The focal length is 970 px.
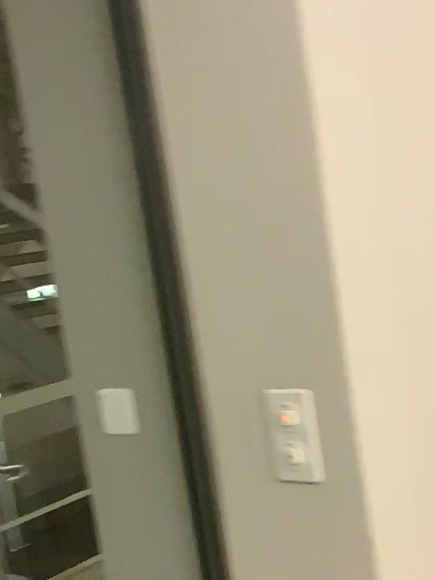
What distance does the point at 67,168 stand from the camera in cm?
171

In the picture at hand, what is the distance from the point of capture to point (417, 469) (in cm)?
141

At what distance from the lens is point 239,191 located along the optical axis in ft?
4.77

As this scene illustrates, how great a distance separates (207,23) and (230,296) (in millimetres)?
407

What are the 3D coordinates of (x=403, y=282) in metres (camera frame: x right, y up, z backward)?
(0.27, 0.01, -1.41)

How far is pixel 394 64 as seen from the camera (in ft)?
4.68

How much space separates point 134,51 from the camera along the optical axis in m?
1.56

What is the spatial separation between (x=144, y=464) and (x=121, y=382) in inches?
6.0

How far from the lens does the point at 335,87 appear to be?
133 cm

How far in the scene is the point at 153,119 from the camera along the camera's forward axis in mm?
1549

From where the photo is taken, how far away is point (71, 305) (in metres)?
1.73

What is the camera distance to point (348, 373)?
4.43 ft

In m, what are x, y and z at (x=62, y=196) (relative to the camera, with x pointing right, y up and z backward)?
(-0.28, 0.17, -1.72)

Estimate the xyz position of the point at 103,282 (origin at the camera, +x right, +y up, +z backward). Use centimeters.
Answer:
(-20, 1, -168)
